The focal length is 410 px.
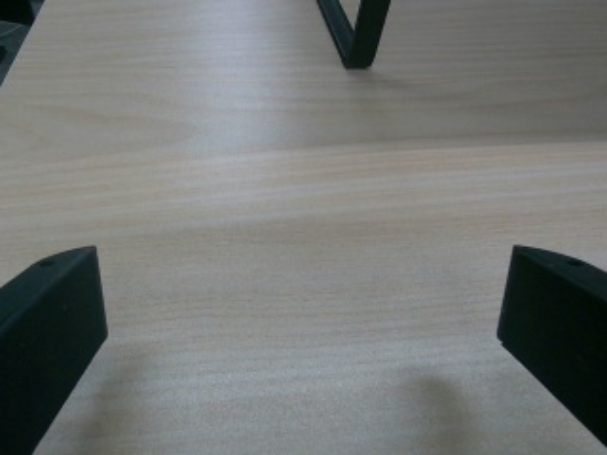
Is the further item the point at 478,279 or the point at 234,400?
the point at 478,279

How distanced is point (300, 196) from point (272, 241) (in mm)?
23

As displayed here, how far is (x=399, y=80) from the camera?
0.20 m

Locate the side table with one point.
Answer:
(351,33)

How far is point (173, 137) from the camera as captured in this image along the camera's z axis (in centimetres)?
15.6

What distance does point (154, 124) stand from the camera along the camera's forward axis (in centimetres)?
16.0

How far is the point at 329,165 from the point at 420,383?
0.08 metres

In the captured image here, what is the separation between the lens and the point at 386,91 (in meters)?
0.19

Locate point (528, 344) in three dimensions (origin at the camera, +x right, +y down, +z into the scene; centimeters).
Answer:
(4.3, 2.3, 8.3)

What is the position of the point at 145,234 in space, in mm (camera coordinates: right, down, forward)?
(-50, 2, 126)

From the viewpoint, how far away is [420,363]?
0.11 meters

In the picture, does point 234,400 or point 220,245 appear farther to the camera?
point 220,245

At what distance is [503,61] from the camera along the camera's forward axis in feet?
0.73

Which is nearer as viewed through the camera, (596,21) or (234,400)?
(234,400)

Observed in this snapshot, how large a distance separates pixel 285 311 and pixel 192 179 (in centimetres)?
6.0

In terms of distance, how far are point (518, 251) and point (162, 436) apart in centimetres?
8.6

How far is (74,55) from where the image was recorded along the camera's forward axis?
186 mm

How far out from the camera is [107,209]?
0.427 feet
